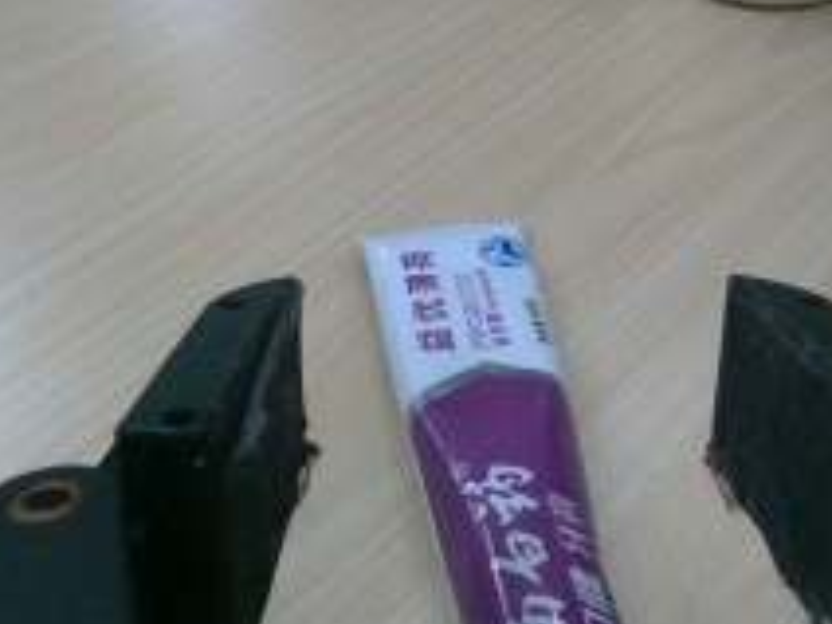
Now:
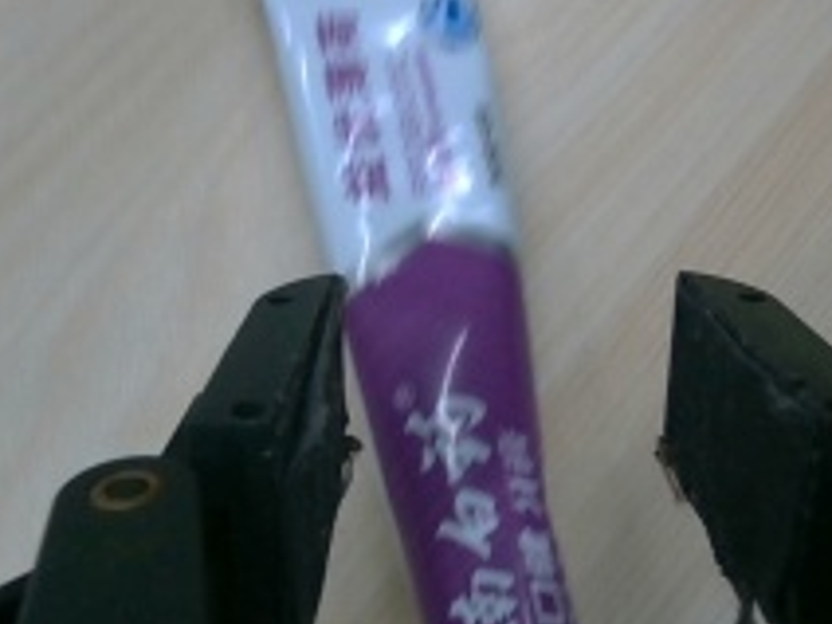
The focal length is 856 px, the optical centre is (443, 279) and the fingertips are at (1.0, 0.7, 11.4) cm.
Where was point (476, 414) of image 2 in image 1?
[524, 477]
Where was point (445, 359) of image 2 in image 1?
[496, 442]
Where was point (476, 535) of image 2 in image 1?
[527, 565]
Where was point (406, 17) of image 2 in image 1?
[469, 252]
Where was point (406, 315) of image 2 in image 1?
[462, 418]
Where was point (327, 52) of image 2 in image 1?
[408, 270]
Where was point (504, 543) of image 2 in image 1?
[554, 573]
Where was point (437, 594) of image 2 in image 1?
out of view
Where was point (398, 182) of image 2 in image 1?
[461, 341]
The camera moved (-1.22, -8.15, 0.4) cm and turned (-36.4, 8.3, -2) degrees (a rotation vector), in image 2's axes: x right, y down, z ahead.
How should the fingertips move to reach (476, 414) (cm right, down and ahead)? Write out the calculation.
Match in image 1: (524, 477)
Lens distortion: small
With the camera's turn undone = (524, 477) rotated by (36.4, -8.3, 2) degrees = (399, -91)
Shift in y = -91 - 414 = -505 px
Pixels from centre = -91 - 279 = -370 px
Depth = (focal length * move down - pixels from centre * move ahead) / shift = (856 * (-8.15) - (-370) * 0.4) / (-505) = (-6976.4 - (-148)) / (-505) = -6828.4 / (-505) = 13.5 cm
Right of the camera = (x - centre x) * depth / focal length = (476 - 443) * 13.5 / 856 = 0.5 cm
Down from the camera = (y - centre y) * depth / focal length = (414 - 279) * 13.5 / 856 = 2.1 cm
From the fingertips = (right, down, depth) - fingertips = (0.5, 2.1, 13.5) - (1.0, 0.7, 11.4) = (-0.5, 1.4, 2.1) cm
Would closing now pinch that exact spot? no
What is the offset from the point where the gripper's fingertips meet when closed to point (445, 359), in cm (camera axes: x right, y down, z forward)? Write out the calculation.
Match in image 1: (496, 442)
Lens distortion: small
With the camera's turn undone = (496, 442) rotated by (36.4, -8.3, 2) degrees = (371, -133)
Shift in y = -133 - 359 = -492 px
Pixels from centre = -133 - 279 = -412 px
Depth = (focal length * move down - pixels from centre * move ahead) / shift = (856 * (-8.15) - (-412) * 0.4) / (-492) = (-6976.4 - (-164.8)) / (-492) = -6811.6 / (-492) = 13.8 cm
Right of the camera = (x - centre x) * depth / focal length = (445 - 443) * 13.8 / 856 = 0.0 cm
Down from the camera = (y - centre y) * depth / focal length = (359 - 279) * 13.8 / 856 = 1.3 cm
From the fingertips = (right, down, depth) - fingertips = (0.0, 1.3, 13.8) - (1.0, 0.7, 11.4) = (-1.0, 0.6, 2.4) cm
Would closing now pinch that exact spot? no
